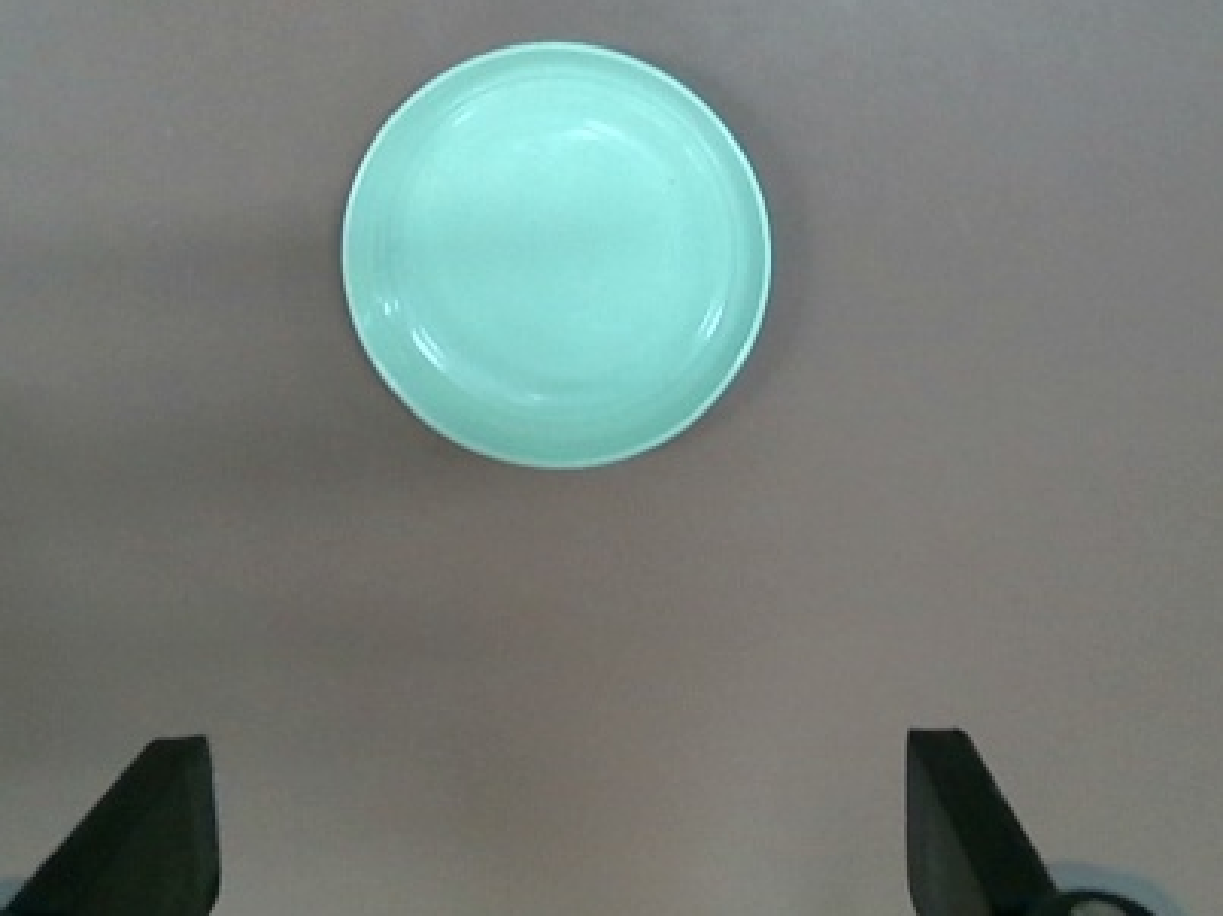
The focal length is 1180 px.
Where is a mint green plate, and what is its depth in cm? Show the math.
Position in the image: (553, 238)
Edges: (344, 254), (769, 254)
Apparent size = 769 − 344 = 425 px
True size ≈ 19.7 cm
Distance from the camera = focal length × true size ÷ apparent size = 1180 × 19.7 ÷ 425 = 54.7 cm
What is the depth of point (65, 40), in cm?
55.2
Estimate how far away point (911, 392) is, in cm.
57.7
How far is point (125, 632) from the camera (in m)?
0.616
